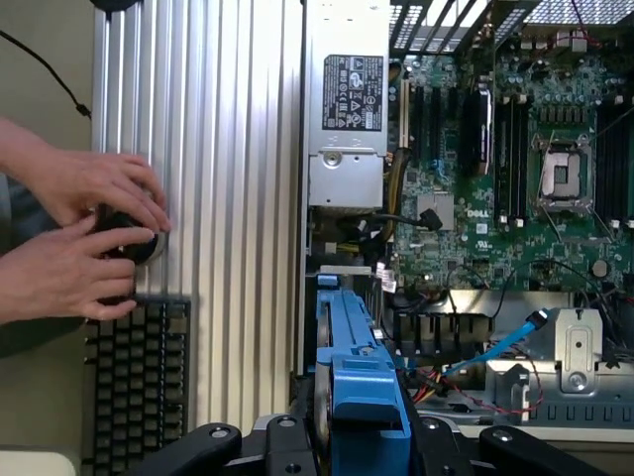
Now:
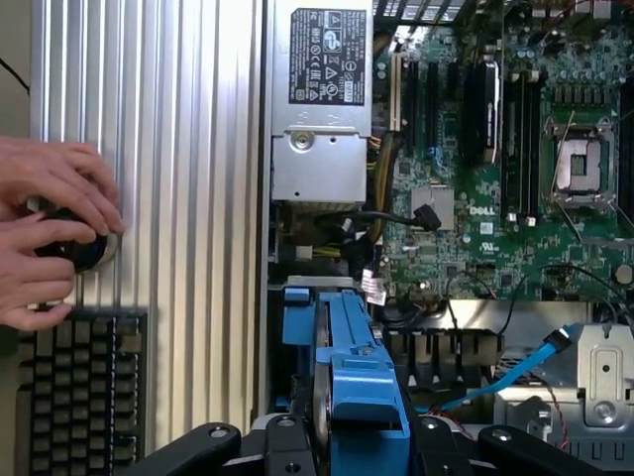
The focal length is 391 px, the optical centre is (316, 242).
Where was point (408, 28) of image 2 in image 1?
[415, 57]
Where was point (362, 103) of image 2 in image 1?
[379, 129]
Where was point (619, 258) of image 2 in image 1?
[596, 254]
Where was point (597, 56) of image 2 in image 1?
[577, 81]
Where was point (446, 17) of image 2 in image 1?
[447, 48]
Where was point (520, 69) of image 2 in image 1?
[511, 93]
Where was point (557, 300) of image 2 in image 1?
[542, 291]
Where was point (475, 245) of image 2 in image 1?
[472, 243]
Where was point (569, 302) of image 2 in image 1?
[552, 293]
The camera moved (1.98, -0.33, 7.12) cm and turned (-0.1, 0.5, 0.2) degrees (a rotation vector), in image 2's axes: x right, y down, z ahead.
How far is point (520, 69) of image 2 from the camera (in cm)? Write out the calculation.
In image 1: (511, 93)
Lens distortion: small
With the camera's turn undone = (511, 93) rotated by (0.1, -0.5, -0.2) degrees = (506, 92)
Disparity in y = 92 - 69 = 23 px
Pixels from centre = 92 - 242 = -150 px
Depth = (focal length * move down - pixels from centre * move ahead) / disparity = (391 * (-0.33) - (-150) * 7.12) / 23 = (-129.03 - (-1068)) / 23 = 938.97 / 23 = 40.8 cm
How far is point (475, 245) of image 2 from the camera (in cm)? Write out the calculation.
In image 1: (472, 243)
Lens distortion: small
With the camera's turn undone = (472, 243) rotated by (0.1, -0.5, -0.2) degrees = (468, 242)
Disparity in x = 468 - 475 = -7 px, too small to triangulate
Depth by eye ~ 40.9 cm
